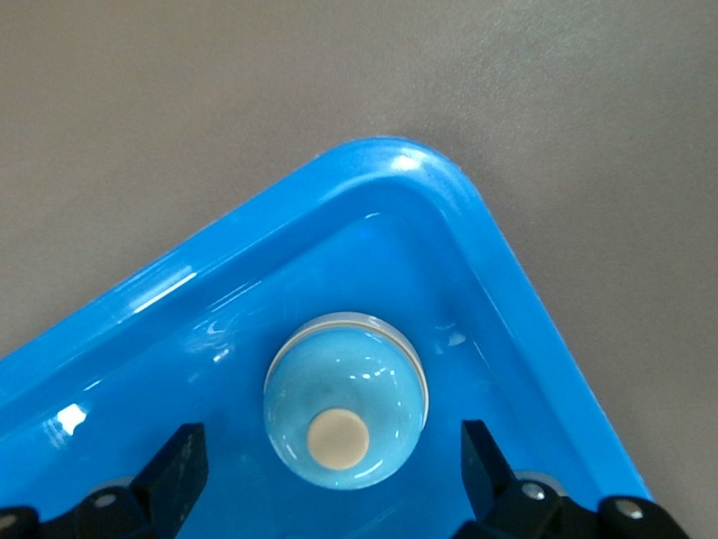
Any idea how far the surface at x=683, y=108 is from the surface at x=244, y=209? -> 17.1 cm
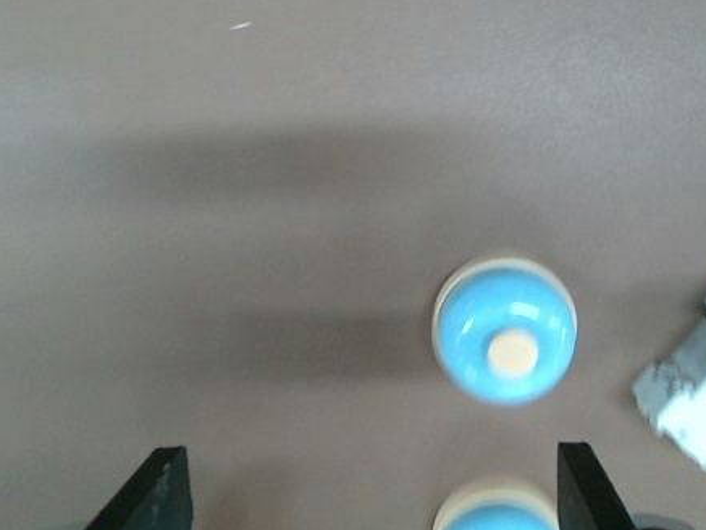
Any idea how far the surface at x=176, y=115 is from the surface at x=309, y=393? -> 14.2 cm
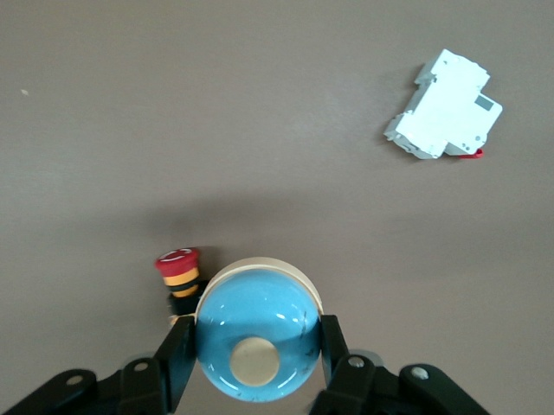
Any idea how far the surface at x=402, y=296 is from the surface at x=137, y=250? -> 25.9 cm
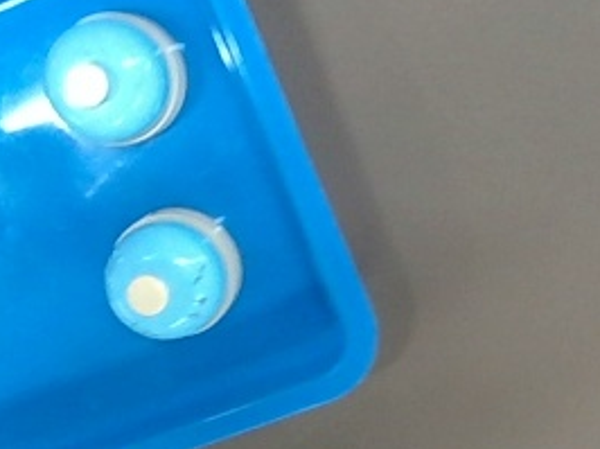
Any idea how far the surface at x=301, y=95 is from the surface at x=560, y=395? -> 20.4 cm
